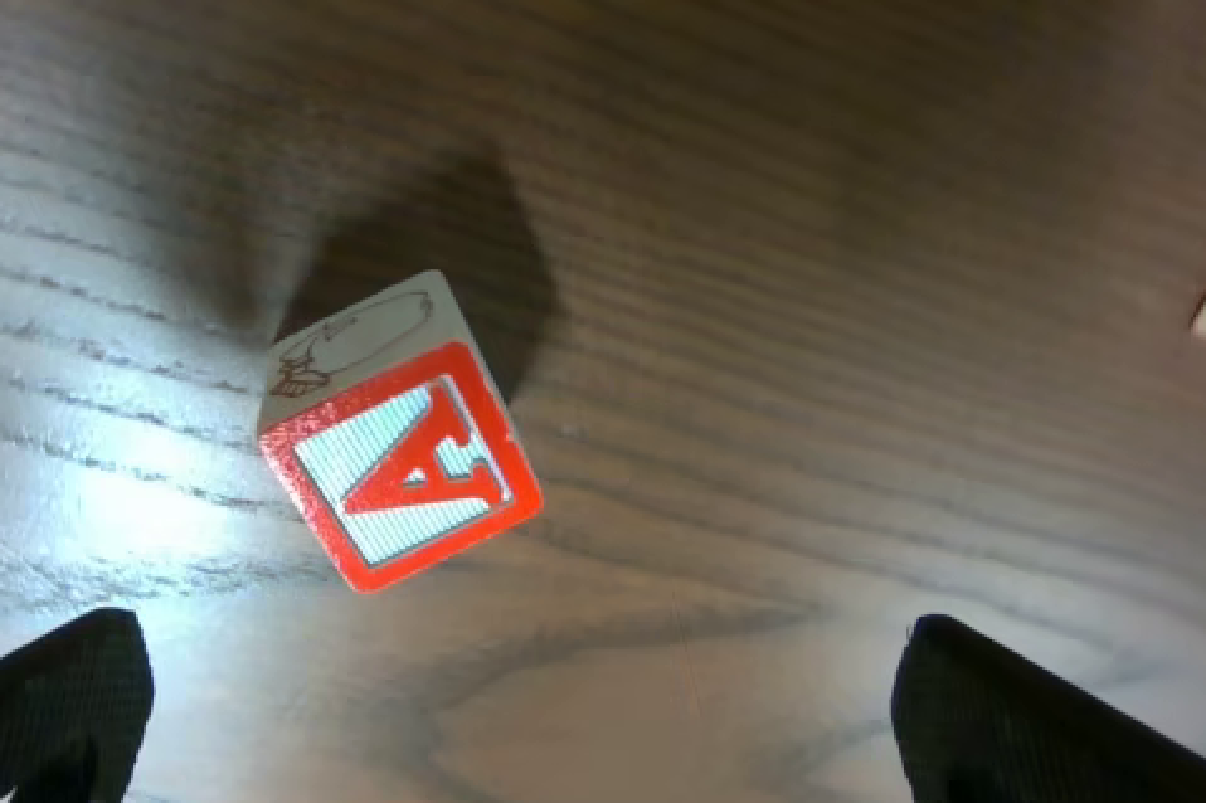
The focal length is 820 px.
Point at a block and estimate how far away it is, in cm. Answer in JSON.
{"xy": [394, 454], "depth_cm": 10.7}
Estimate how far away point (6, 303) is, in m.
0.118
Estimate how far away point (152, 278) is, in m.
0.121
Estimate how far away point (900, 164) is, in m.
0.138
